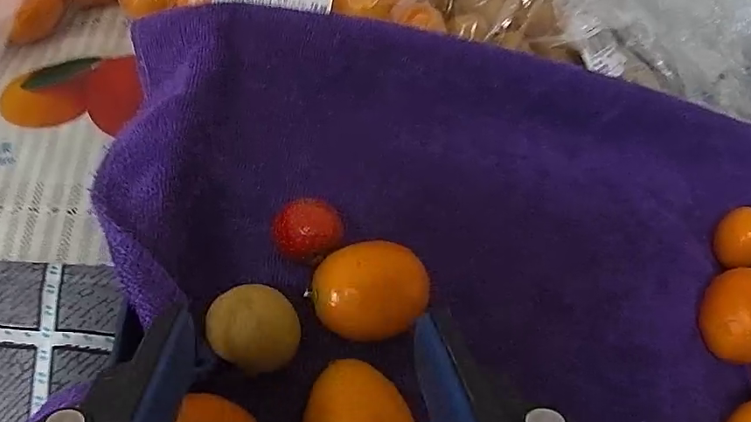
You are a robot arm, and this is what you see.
To get to the purple towel at (488, 177) in this view, which way must the yellow-green fruit at (251, 328) slide, left or right?
Right

Is the purple towel at (488, 177) at a smaller or larger distance from the camera than the yellow-green fruit at (251, 328)? Say closer or farther.
Farther

So if the small red fruit at (308, 229) were to go to where the yellow-green fruit at (251, 328) is, what's that move in the camera's left/right, up/down and forward/back?
Left by 16 mm, down by 26 mm, back by 26 mm

As the frame is displayed, does the purple towel at (488, 177) sit down or up from the yellow-green fruit at (251, 328)?
Up

Is the yellow-green fruit at (251, 328) wider than 57 mm in width?
No

